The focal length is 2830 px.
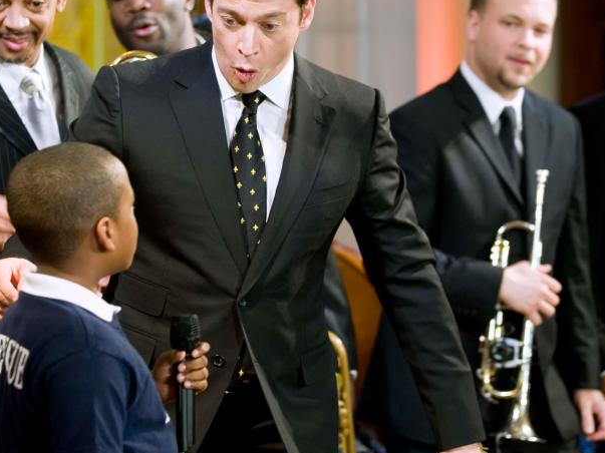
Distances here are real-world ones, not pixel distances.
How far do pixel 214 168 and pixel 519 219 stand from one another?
213 cm

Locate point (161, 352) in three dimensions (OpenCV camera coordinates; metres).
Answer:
(-0.26, 0.23, 5.21)

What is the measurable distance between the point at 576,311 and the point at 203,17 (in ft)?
7.24

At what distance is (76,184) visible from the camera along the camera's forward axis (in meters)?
4.57

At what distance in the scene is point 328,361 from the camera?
18.2 ft

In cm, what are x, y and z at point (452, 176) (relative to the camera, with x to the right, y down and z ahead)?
(38, -13, 717)

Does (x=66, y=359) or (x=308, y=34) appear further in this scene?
(x=308, y=34)

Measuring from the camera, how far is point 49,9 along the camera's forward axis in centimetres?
642

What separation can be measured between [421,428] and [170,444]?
8.38 feet

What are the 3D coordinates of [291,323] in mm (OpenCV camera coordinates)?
(-21, 182, 5336)

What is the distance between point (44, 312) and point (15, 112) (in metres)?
2.02

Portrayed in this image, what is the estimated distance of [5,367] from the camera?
4.47 metres

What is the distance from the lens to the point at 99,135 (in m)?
5.21

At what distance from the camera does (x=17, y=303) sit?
4542mm

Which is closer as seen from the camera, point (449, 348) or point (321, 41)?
point (449, 348)

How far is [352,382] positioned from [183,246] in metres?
2.82

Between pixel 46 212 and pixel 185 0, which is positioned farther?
pixel 185 0

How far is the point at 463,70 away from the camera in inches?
297

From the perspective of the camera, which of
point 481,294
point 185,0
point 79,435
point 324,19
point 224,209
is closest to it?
point 79,435

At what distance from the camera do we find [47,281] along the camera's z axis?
14.8 feet

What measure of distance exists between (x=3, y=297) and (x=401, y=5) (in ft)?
23.1

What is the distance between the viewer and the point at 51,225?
4523mm

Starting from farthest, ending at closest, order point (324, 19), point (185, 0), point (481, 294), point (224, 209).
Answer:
point (324, 19) → point (185, 0) → point (481, 294) → point (224, 209)
